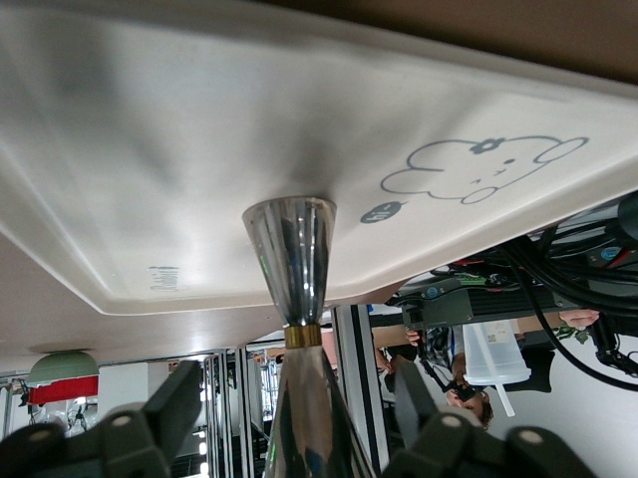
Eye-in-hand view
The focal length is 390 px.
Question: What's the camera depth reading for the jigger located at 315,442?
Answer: ~5.1 inches

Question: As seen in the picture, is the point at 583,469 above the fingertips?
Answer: no

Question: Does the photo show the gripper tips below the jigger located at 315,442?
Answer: no

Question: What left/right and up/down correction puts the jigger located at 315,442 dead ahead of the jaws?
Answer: right: 0.3 inches, down: 0.1 inches

